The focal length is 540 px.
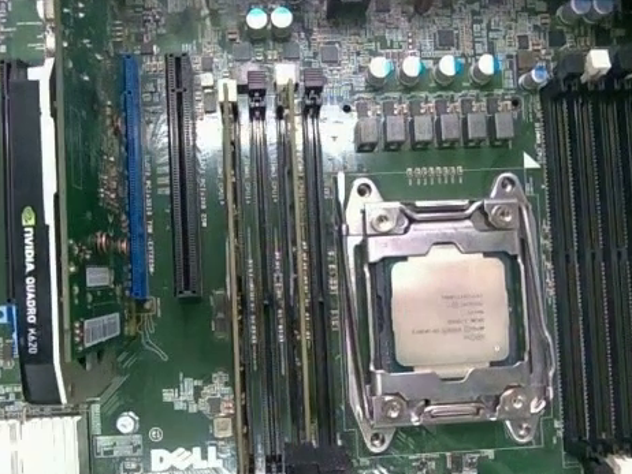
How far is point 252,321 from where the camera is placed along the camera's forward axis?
0.200 meters

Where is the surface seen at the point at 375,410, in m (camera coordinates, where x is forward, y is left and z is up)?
(0.199, -0.022, -0.064)

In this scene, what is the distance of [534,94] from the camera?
220 mm

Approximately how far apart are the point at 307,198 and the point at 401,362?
0.070 metres

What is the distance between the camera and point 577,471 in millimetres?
208

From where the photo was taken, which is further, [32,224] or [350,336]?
[350,336]

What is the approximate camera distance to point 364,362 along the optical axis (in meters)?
0.201

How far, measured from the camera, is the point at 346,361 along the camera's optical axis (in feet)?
0.662

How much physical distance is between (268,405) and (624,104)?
179 millimetres

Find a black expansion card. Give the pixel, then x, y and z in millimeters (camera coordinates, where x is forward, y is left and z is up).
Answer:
(29, 241), at (130, 71, -1)

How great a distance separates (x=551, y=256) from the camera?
21.5 cm

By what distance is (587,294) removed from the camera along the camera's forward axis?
0.212 meters

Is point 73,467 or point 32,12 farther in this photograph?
point 32,12

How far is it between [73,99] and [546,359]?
18.5 centimetres

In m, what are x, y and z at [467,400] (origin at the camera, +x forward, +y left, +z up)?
(0.201, -0.056, -0.061)

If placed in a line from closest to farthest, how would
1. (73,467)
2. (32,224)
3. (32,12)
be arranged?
(32,224) < (73,467) < (32,12)

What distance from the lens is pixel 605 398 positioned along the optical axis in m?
0.208

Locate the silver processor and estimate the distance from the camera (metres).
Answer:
(448,308), 0.201 metres

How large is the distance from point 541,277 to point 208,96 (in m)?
0.145
